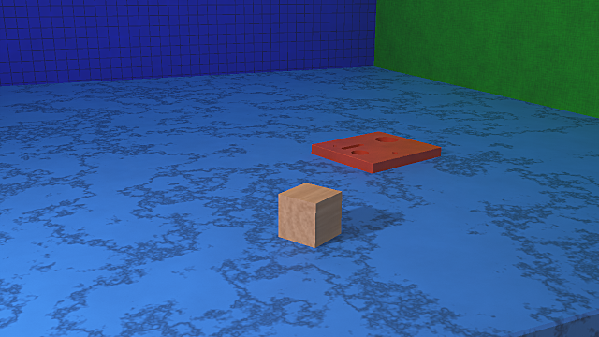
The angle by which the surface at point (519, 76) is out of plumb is 0 degrees.
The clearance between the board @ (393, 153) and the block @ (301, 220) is 17.5 cm.
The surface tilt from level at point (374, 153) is 0 degrees.
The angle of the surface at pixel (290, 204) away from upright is 0 degrees.
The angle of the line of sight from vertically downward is 73 degrees.
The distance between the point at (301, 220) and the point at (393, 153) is 27.0 cm.
